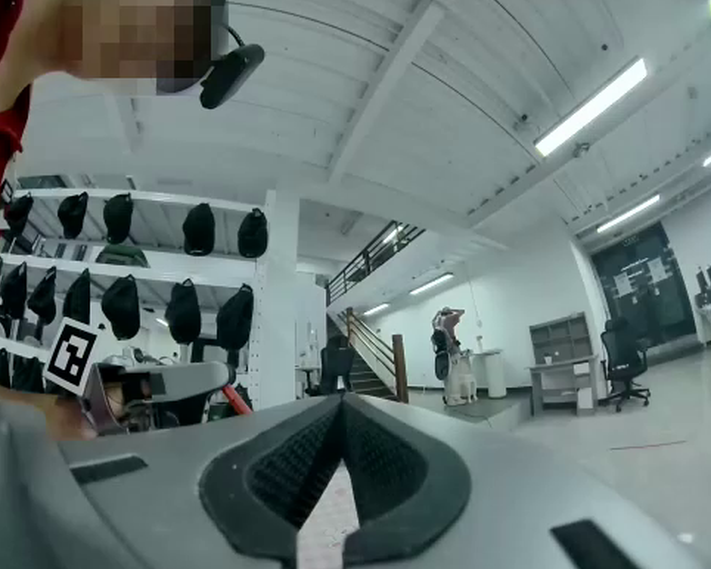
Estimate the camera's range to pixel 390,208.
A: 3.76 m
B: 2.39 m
B
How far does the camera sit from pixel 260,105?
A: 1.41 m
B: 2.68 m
A
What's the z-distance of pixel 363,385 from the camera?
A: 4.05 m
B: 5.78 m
A
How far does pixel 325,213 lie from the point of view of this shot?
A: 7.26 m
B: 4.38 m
B
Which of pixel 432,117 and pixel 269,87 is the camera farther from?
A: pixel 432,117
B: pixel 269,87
A
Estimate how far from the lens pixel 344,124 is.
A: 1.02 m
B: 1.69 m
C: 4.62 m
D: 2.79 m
B
